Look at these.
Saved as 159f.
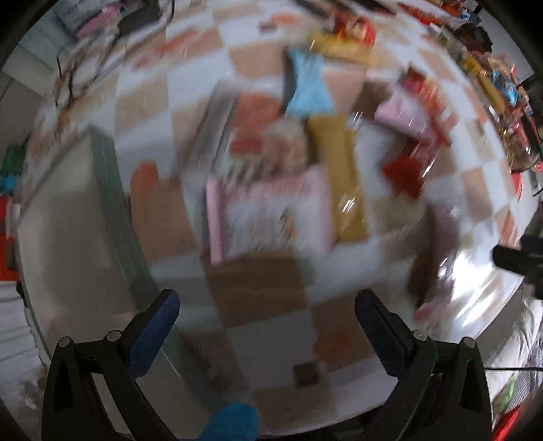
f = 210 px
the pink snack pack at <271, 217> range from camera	5.9 in
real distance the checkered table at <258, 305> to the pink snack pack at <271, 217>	2.6 in
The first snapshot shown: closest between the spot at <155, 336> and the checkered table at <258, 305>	The spot at <155, 336>
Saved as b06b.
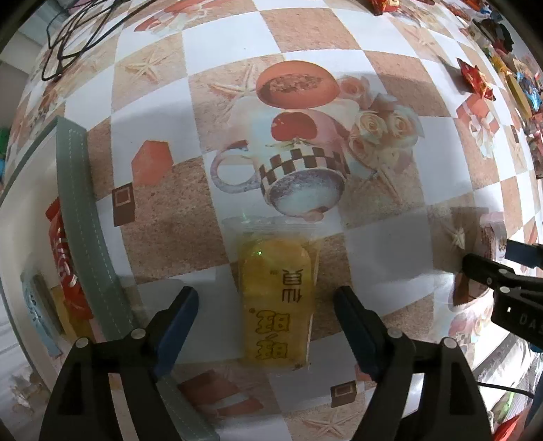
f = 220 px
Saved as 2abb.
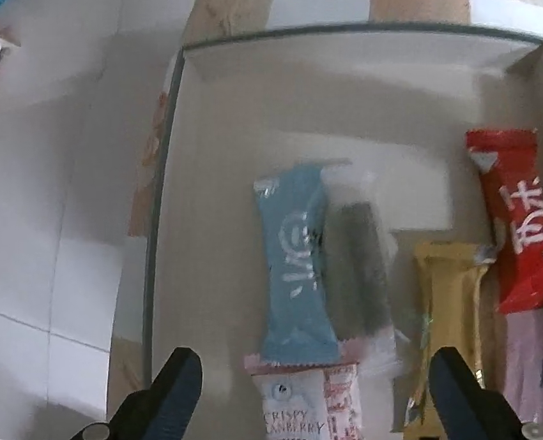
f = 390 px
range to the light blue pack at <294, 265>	7.4 in
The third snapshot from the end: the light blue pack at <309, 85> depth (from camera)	5.9 in
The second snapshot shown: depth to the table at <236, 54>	4.7 in
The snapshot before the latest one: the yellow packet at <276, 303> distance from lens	4.3 in
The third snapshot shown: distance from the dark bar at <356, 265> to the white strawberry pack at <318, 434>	3.4 in
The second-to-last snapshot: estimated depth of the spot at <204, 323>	4.6 in
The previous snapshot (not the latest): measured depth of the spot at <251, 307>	4.3 in
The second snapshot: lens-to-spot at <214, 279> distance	4.6 in
